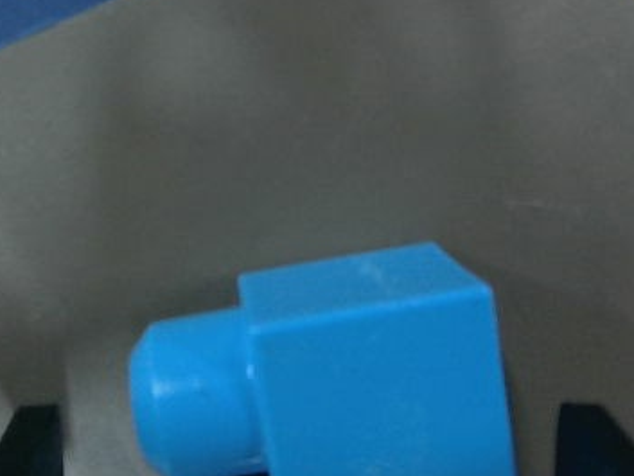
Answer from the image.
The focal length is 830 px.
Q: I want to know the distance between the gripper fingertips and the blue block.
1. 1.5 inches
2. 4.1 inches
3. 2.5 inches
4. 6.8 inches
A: 1
